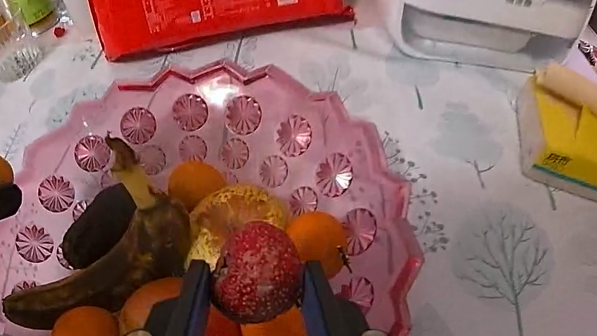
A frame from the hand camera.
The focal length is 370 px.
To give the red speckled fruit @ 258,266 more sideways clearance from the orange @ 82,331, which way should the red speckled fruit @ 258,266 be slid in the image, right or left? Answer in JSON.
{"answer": "right"}
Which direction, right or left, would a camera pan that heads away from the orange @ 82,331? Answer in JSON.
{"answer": "right"}
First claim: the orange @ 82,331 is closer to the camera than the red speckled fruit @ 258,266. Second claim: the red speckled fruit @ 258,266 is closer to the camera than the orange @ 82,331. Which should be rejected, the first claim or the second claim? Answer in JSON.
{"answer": "the first claim"}
